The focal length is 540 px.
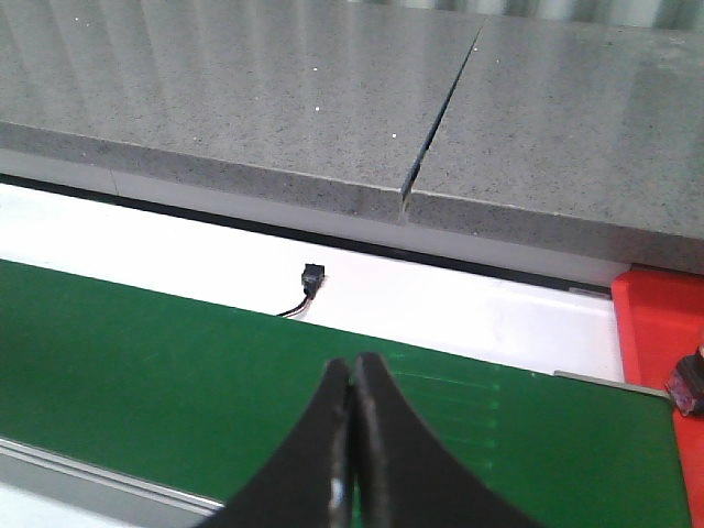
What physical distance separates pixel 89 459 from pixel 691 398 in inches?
17.03

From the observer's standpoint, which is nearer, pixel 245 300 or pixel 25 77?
pixel 245 300

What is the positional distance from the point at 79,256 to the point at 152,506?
34.5cm

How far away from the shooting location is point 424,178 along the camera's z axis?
1.772ft

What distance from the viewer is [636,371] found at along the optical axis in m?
0.435

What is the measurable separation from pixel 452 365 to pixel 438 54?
1.883ft

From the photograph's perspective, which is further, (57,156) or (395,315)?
(57,156)

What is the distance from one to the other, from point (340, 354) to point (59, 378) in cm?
19.8

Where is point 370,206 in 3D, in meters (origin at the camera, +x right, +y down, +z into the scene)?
(0.022, -0.046, 0.545)

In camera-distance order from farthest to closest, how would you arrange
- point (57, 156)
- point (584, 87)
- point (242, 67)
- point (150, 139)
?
1. point (242, 67)
2. point (584, 87)
3. point (57, 156)
4. point (150, 139)

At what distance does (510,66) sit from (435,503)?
0.805m

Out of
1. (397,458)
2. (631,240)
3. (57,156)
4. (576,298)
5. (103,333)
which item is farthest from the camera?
(57,156)

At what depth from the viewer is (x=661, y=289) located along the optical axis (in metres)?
0.514

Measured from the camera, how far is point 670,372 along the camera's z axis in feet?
1.527

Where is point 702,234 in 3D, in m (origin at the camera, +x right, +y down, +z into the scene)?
(0.304, -0.014, 0.470)

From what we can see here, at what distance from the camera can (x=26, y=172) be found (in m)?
0.698

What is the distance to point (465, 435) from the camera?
34.9cm

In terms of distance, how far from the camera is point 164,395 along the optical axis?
1.225 feet

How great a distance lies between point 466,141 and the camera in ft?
1.977

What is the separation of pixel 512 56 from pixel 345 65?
248 millimetres

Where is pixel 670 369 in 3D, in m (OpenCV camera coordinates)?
(0.276, 0.101, 0.469)

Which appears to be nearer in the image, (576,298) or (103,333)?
(103,333)

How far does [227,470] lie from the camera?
33.1 cm
